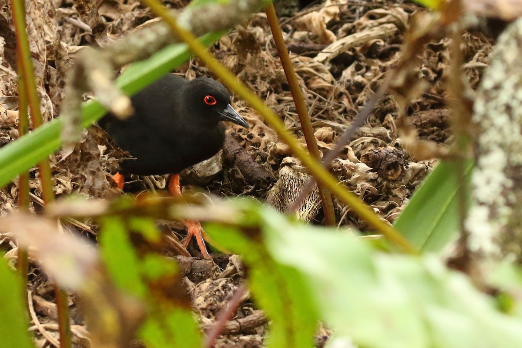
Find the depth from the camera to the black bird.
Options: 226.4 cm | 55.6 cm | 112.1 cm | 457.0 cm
55.6 cm
